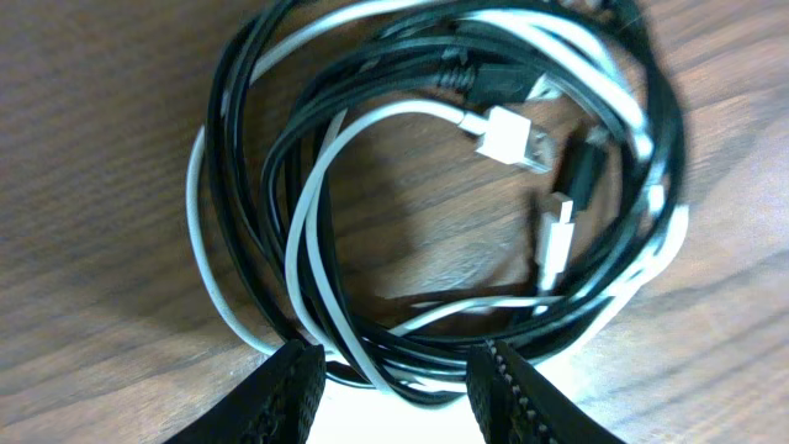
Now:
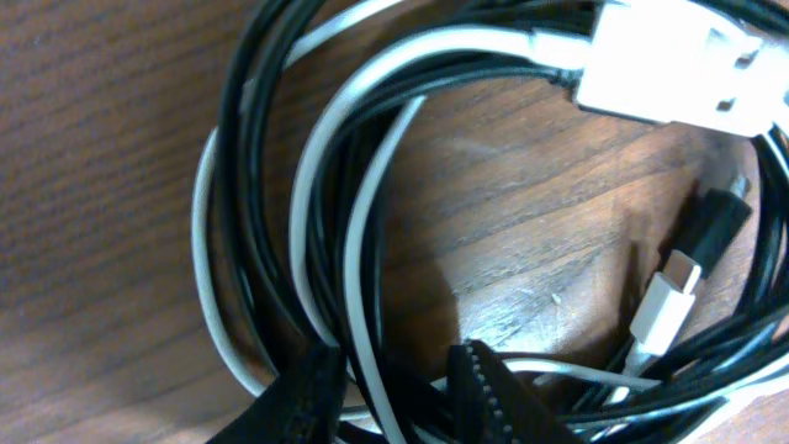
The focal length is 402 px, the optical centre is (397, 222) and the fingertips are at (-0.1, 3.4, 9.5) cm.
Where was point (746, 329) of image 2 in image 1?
[611, 240]
